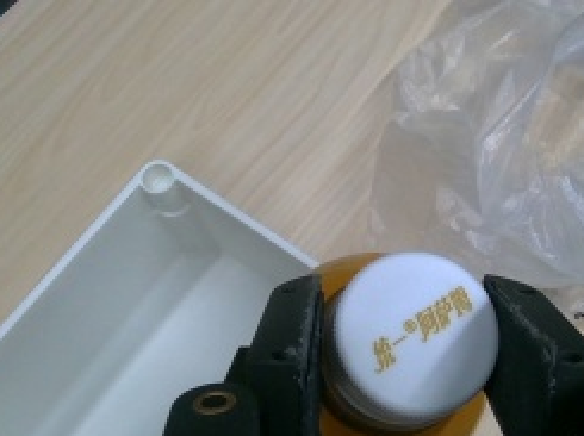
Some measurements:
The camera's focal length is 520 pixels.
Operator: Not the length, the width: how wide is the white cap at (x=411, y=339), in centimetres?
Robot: 3.0 centimetres.
